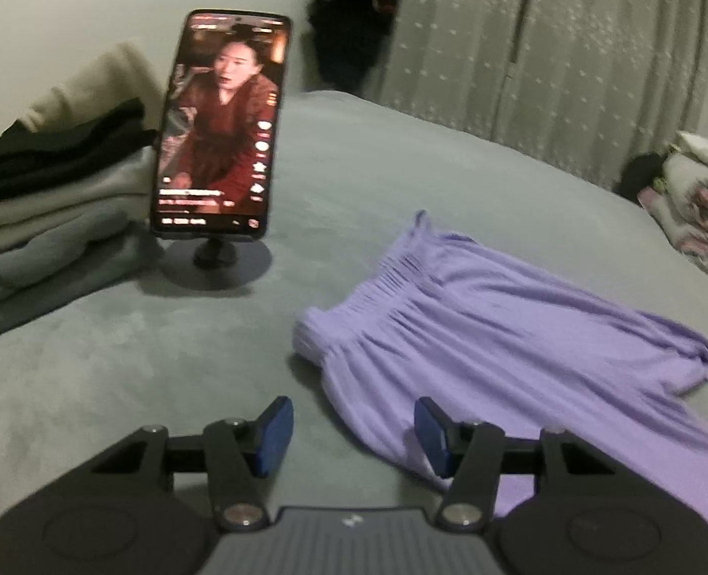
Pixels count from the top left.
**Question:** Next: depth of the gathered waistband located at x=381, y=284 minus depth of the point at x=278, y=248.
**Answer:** -2.3 inches

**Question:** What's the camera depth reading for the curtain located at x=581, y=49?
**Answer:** 63.9 inches

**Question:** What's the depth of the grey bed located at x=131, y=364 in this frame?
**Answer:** 6.4 inches

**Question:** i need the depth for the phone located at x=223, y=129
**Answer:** 8.2 inches

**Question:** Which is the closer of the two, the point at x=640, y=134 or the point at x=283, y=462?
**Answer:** the point at x=283, y=462

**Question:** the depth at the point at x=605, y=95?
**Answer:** 66.4 inches

